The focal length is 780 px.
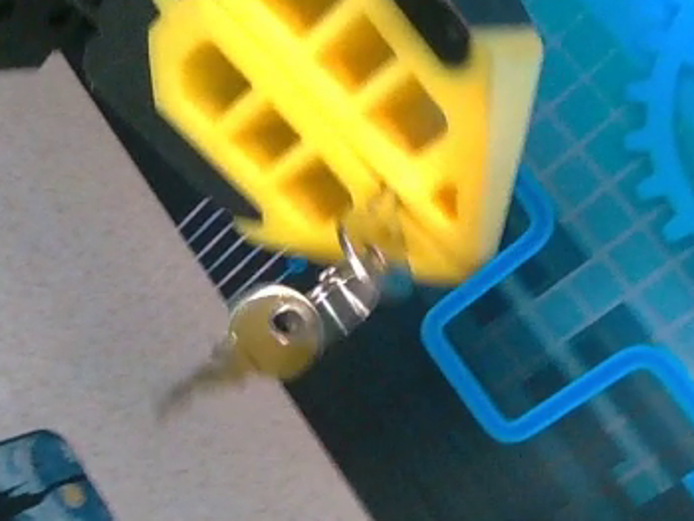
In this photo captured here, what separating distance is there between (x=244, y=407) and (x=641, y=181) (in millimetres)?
365

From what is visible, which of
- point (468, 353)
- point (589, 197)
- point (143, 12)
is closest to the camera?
point (143, 12)

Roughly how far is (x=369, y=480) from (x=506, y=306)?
0.203 meters

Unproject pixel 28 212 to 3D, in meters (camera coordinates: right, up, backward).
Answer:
(-0.259, 0.039, -0.624)

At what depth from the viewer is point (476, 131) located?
117mm

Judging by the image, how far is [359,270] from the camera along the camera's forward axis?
4.98 inches

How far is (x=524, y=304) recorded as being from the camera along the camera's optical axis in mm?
633

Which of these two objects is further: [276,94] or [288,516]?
[288,516]

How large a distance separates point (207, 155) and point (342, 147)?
0.022 m

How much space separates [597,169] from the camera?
23.89 inches

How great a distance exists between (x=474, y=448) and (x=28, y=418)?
14.16 inches

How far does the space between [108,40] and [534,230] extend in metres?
0.541

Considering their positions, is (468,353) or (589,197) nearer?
(589,197)

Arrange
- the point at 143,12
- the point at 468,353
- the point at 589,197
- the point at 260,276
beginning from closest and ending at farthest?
the point at 143,12
the point at 589,197
the point at 468,353
the point at 260,276

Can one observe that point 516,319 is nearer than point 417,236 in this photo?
No

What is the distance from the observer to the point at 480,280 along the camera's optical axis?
64.8 centimetres

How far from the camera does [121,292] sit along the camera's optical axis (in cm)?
64.5

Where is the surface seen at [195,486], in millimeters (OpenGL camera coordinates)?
(-112, -167, -557)

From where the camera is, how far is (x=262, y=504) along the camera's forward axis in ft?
1.959

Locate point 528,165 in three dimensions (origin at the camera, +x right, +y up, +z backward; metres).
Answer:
(0.143, 0.074, -0.629)

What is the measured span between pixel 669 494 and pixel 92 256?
1.636 ft

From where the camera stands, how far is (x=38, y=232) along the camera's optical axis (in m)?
0.616

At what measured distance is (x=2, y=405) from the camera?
1.570 ft
